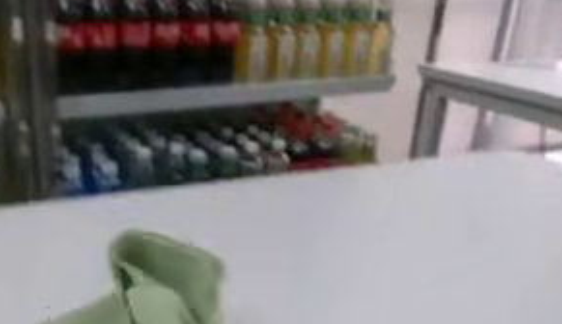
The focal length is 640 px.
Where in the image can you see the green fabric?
[178,305]

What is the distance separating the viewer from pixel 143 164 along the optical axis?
4.496ft

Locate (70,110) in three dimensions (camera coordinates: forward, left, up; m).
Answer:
(1.247, 0.421, 0.104)

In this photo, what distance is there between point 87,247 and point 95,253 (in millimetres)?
13

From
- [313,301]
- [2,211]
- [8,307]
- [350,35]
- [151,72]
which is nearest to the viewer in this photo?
[8,307]

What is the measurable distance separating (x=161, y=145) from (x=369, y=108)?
106.3 centimetres

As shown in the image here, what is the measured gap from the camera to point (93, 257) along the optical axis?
1.576ft

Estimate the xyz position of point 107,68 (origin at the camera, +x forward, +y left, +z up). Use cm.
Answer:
(130.4, 35.9, 19.3)

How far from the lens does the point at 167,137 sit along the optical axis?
1564mm

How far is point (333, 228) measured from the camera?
0.589 m

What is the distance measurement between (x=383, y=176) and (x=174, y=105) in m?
0.740

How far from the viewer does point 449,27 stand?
104.60 inches

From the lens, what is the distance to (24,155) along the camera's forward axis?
3.804 ft

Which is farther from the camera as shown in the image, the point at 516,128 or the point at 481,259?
the point at 516,128

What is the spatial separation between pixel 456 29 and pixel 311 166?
4.318 ft

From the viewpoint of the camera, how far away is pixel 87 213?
55.4 centimetres

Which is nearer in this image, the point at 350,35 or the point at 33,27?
the point at 33,27

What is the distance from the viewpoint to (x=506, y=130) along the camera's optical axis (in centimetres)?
301.9
